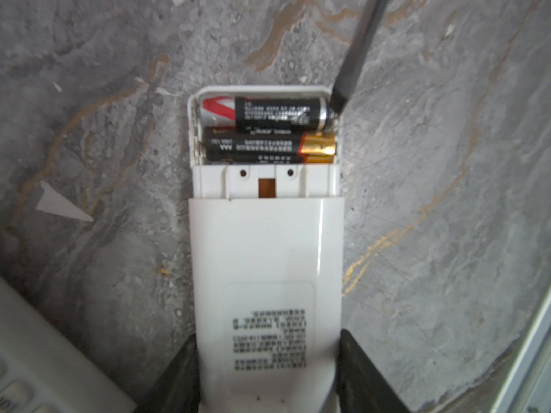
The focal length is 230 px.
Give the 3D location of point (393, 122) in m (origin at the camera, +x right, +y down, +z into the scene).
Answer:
(0.049, -0.033, 0.100)

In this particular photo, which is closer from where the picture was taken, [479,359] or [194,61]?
[194,61]

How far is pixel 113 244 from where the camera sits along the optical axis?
0.085m

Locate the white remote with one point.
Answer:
(266,250)

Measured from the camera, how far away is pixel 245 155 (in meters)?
0.079

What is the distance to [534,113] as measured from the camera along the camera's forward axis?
4.37 inches

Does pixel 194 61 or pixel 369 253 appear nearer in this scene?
pixel 194 61

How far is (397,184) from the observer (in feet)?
0.338

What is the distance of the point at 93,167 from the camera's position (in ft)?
0.268

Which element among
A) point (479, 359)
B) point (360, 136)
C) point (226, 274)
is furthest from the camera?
point (479, 359)

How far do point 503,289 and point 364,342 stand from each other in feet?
0.252

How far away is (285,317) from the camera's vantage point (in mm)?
80

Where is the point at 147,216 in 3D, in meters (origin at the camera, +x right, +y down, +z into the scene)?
(-0.049, 0.004, 0.087)

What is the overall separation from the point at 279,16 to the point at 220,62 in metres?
0.027

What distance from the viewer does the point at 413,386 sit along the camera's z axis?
0.117 metres

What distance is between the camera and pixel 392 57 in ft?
0.317

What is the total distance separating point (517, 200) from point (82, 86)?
0.189m

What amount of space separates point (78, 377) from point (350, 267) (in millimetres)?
108
